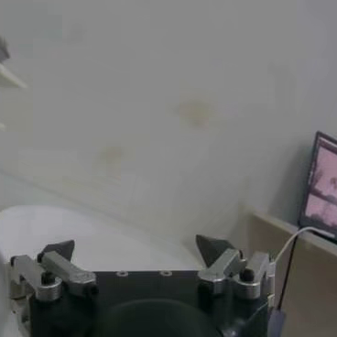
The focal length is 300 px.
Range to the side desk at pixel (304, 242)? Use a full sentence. The side desk at pixel (304, 242) has a depth from the camera of 62.5 centimeters.
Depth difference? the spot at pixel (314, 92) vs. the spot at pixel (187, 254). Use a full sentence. Along the depth axis, the spot at pixel (314, 92) lies beyond the spot at pixel (187, 254) by 13.0 centimeters.
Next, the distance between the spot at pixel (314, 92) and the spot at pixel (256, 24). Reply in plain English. Straight-line distance, the spot at pixel (314, 92) to the spot at pixel (256, 24): 23.7 centimeters.
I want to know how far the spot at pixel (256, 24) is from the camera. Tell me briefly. The spot at pixel (256, 24) sits 77.6 centimeters from the camera.
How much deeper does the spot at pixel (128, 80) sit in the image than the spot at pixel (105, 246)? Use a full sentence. The distance from the camera to the spot at pixel (128, 80) minus the distance to the spot at pixel (105, 246) comes out to 23.2 centimeters.
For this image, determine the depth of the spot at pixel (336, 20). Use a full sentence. The spot at pixel (336, 20) is at a depth of 83.2 centimeters.
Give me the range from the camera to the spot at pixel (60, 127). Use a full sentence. From where the picture was taken, the spot at pixel (60, 127) is about 68.2 centimeters away.
